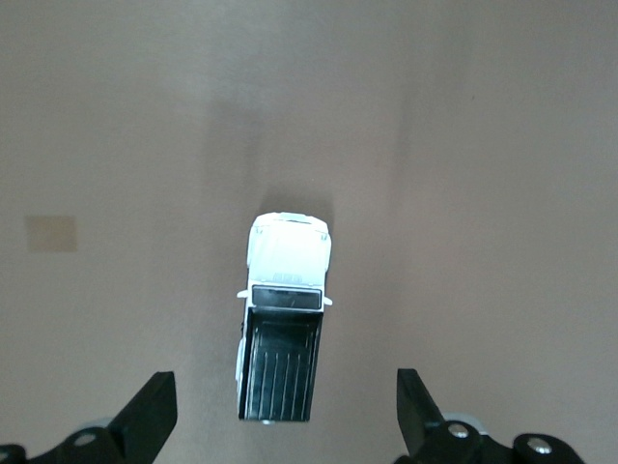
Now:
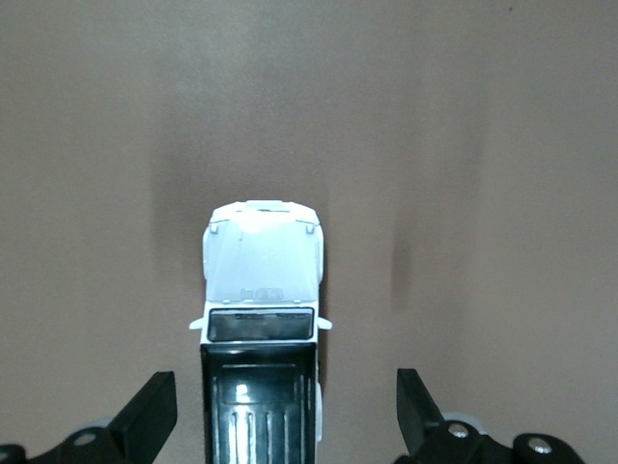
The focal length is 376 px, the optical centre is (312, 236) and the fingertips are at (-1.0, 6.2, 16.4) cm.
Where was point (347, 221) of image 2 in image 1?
[346, 232]
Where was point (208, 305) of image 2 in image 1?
[251, 282]
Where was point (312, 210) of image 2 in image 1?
[325, 223]
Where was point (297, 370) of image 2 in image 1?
[309, 329]
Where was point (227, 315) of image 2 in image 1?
[264, 289]
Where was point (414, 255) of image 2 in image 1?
[393, 261]
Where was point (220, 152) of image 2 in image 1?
[262, 175]
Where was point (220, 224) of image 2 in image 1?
[263, 228]
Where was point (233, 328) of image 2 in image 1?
[268, 298]
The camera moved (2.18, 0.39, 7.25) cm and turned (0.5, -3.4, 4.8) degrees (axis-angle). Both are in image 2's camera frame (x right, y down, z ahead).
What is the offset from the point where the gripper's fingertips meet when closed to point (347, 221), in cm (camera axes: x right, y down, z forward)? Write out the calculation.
Same point in image 1: (346, 232)
Lens distortion: small, but the parallax is too slight for a reliable depth
Depth by eye ≈ 18.2 cm
Right of the camera = (x - centre x) · depth / focal length = (347 - 312) · 18.2 / 376 = 1.7 cm
Down from the camera = (y - centre y) · depth / focal length = (221 - 236) · 18.2 / 376 = -0.7 cm
From the fingertips = (right, down, depth) - fingertips = (1.7, -0.7, 18.2) - (-1.0, 6.2, 16.4) = (2.7, -6.9, 1.8) cm
Between the fingers? no
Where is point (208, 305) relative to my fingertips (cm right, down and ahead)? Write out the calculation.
Same point in image 1: (251, 282)
Lens distortion: small
Corrected for the turn = (251, 282) rotated by (-0.5, 3.4, -4.8) degrees = (278, 289)
Disparity in x = 278 - 208 = 70 px
Pixels from centre = 278 - 312 = -34 px
Depth = (focal length · move right - pixels from centre · move ahead) / disparity = (376 · 2.18 - (-34) · 7.25) / 70 = (819.68 - (-246.5)) / 70 = 1066.18 / 70 = 15.2 cm
Right of the camera = (x - centre x) · depth / focal length = (208 - 312) · 15.2 / 376 = -4.2 cm
Down from the camera = (y - centre y) · depth / focal length = (305 - 236) · 15.2 / 376 = 2.8 cm
From the fingertips = (right, down, depth) - fingertips = (-4.2, 2.8, 15.2) - (-1.0, 6.2, 16.4) = (-3.2, -3.4, -1.2) cm
Between the fingers? no
